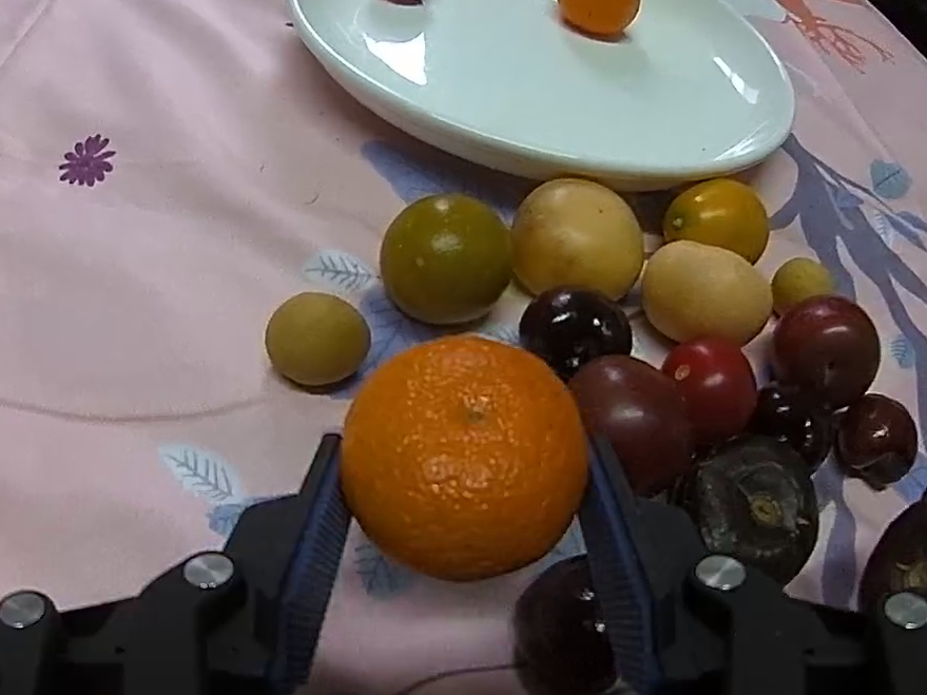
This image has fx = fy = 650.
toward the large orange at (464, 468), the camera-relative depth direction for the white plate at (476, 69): closer
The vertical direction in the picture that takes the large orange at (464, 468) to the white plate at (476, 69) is up.
